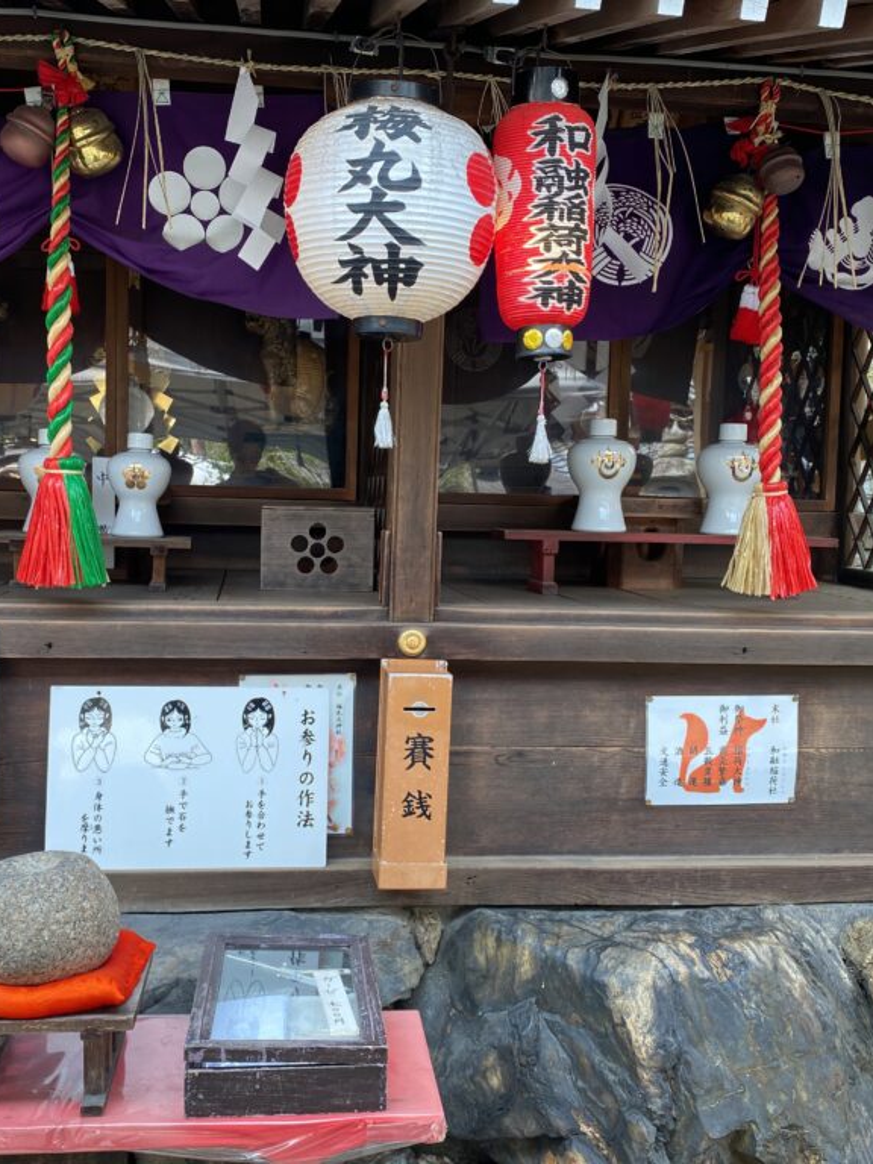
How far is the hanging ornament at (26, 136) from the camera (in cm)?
385.4
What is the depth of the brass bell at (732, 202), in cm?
438.7
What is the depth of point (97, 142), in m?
3.912
